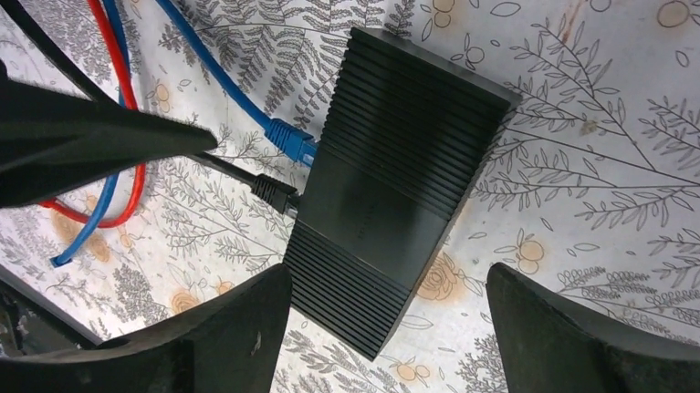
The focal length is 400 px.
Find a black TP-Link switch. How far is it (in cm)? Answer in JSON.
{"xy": [420, 116], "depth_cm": 14.6}
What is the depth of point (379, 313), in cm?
18.8
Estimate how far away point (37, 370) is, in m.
0.044
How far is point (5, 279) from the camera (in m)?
0.428
